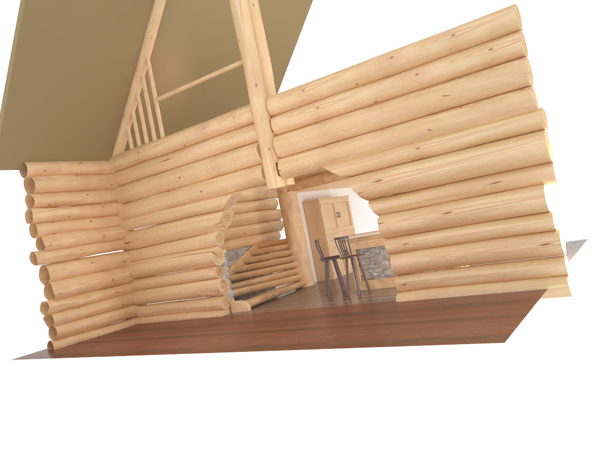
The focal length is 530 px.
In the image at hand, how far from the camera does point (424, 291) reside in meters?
9.52

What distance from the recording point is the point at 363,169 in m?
10.0

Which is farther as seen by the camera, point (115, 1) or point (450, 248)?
point (115, 1)

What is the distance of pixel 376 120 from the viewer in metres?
9.70

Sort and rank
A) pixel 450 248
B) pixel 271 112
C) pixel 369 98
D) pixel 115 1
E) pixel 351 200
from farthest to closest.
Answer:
pixel 351 200
pixel 115 1
pixel 271 112
pixel 369 98
pixel 450 248

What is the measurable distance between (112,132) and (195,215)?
333 centimetres

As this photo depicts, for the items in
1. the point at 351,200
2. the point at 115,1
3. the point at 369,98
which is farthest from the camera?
the point at 351,200

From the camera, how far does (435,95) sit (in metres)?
9.03

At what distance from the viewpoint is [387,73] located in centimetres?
960

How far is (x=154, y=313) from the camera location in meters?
13.7

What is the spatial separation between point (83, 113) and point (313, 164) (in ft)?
20.0

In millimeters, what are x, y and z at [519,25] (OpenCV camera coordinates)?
(3370, -3201, 8312)

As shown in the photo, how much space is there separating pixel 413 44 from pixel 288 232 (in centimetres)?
714

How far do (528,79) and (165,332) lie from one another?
8615 millimetres

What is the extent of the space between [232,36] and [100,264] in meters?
7.35

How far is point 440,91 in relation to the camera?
8.98 meters

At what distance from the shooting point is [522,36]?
8.43m

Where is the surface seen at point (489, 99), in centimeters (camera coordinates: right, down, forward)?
(302, -211, 863)

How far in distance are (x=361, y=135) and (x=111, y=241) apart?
7.51 m

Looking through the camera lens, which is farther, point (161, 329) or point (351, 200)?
point (351, 200)

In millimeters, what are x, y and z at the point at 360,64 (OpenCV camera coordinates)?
(1036, -3064, 9825)

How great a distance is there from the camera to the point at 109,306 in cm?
1343

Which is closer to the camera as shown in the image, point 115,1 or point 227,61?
point 115,1
